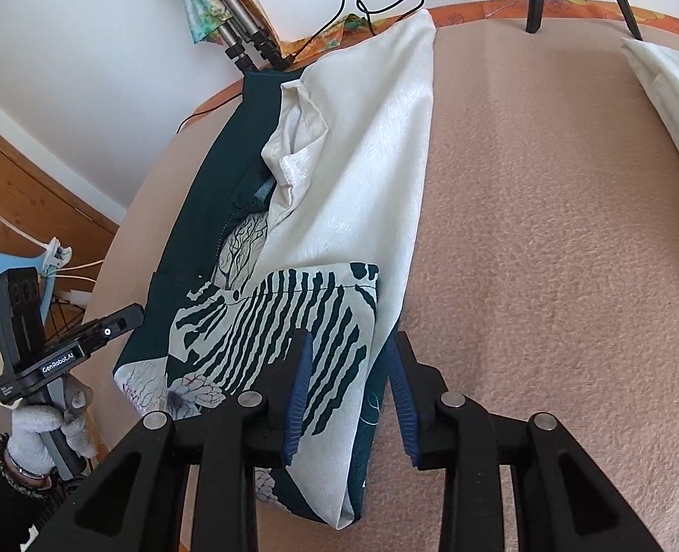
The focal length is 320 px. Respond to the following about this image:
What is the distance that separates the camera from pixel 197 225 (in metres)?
0.276

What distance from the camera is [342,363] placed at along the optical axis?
0.434 feet

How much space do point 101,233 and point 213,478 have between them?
71.70 inches

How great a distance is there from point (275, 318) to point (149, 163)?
102.7cm

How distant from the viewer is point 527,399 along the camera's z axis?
103 millimetres

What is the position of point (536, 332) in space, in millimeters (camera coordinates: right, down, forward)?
(83, 25, 112)

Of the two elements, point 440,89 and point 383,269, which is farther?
point 440,89

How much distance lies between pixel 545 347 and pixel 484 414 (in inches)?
2.50

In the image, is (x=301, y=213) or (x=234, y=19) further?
(x=234, y=19)

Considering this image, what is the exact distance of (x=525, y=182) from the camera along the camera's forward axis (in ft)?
0.457

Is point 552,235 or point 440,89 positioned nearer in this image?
point 552,235

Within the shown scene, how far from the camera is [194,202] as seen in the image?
302 millimetres

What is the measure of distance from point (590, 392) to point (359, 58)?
324 mm

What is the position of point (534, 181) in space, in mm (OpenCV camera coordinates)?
(103, -49, 137)

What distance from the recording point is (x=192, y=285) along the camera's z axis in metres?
0.235

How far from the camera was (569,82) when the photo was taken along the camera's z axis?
146 millimetres

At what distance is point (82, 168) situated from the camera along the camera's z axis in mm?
1039

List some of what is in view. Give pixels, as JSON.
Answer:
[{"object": "cream sleeve", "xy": [302, 141]}, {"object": "printed garment", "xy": [290, 325]}]
